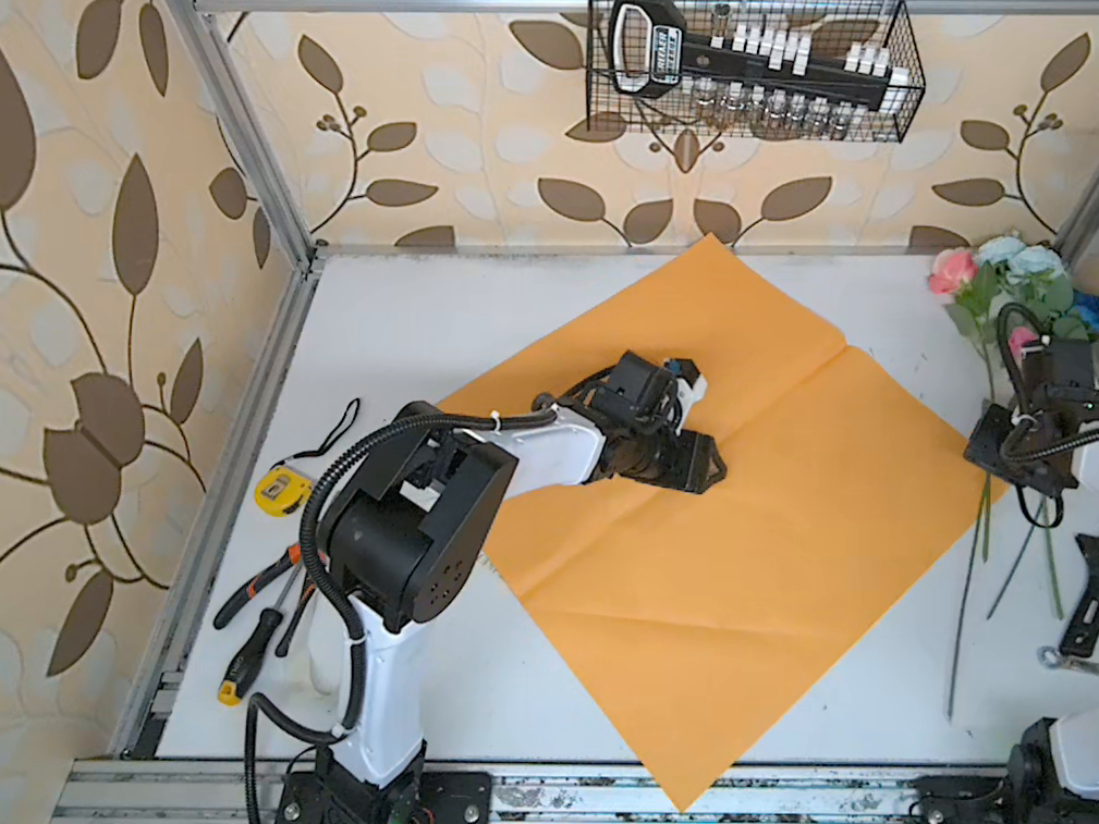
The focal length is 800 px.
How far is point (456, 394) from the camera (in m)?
1.065
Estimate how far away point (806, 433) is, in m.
1.043
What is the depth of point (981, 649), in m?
0.850
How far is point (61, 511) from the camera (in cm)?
76.6
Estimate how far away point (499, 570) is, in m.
0.911
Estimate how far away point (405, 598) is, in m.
0.520
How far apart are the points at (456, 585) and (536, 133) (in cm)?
71.3
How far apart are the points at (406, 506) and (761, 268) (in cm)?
78.7
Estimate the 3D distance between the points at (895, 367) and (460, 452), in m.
0.702
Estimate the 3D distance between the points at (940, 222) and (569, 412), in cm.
75.5
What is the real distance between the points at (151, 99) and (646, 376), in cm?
65.8
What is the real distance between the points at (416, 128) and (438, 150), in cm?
4.2
